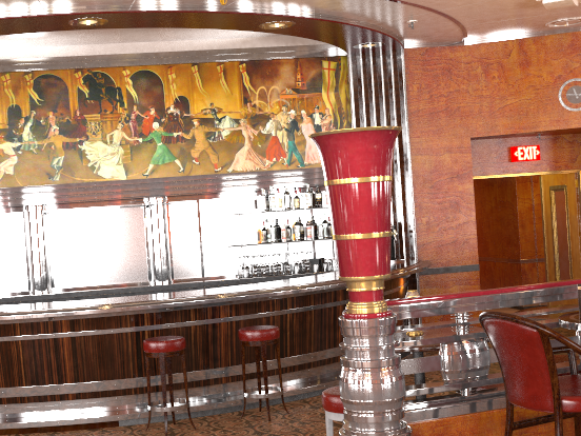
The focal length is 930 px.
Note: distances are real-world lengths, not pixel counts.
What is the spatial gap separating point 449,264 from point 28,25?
18.9ft

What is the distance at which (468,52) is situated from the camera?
37.5 feet

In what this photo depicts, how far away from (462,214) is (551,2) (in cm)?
297

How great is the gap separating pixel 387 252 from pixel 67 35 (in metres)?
7.11

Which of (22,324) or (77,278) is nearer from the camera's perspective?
(22,324)

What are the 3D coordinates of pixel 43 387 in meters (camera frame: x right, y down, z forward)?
(-2.11, 1.45, 7.83)

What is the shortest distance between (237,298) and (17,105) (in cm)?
421

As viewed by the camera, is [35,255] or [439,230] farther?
[439,230]

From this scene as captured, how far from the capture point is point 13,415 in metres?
7.88

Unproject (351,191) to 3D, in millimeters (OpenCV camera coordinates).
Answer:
(243, -108, 3823)

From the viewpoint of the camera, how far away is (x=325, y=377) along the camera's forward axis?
355 inches

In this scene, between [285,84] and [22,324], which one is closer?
[22,324]

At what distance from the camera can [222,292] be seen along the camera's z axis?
821 centimetres

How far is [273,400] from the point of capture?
8348mm

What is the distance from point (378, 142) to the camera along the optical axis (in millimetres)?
3810

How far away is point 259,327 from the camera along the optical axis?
7.93 meters

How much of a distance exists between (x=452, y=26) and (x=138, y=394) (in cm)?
533

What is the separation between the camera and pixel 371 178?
382 centimetres

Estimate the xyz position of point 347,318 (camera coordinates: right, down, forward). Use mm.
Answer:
(235, 417, 3895)

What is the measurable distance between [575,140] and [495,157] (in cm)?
110

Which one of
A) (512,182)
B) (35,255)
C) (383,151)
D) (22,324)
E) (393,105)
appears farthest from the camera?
(512,182)

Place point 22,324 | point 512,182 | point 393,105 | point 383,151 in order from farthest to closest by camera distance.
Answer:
point 512,182 > point 393,105 > point 22,324 > point 383,151

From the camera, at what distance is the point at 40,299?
10.3 metres
